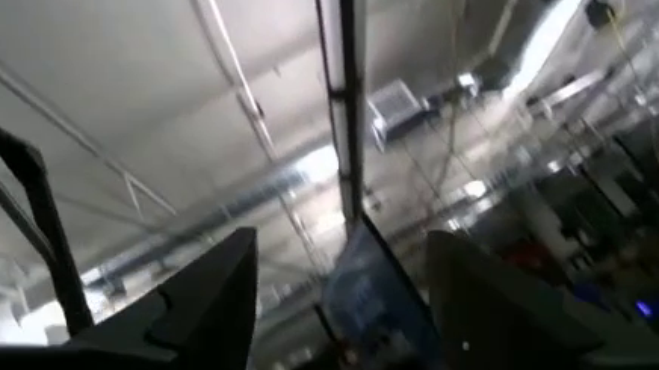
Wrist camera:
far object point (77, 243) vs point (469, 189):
point (469, 189)
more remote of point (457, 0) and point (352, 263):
point (457, 0)
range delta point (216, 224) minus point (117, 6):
2.00 metres
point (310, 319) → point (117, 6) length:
3.68 metres
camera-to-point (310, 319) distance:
5.08 metres
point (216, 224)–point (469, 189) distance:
3.37 metres
